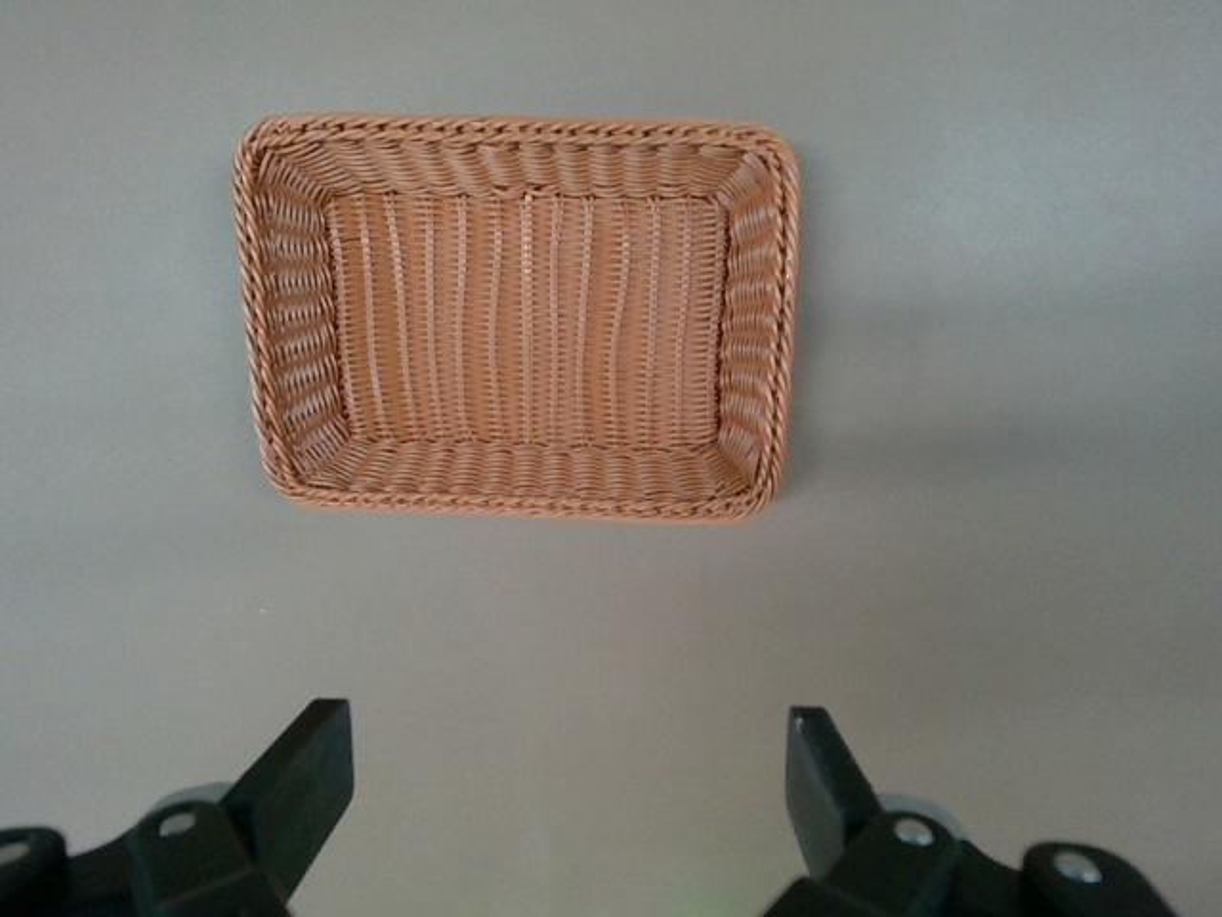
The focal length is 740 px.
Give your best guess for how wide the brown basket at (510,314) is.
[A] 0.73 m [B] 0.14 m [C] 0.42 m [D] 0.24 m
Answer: D
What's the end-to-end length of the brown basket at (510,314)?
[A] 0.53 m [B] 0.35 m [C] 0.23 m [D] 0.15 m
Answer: B
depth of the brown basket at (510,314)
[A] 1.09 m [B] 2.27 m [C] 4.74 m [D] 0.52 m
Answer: D
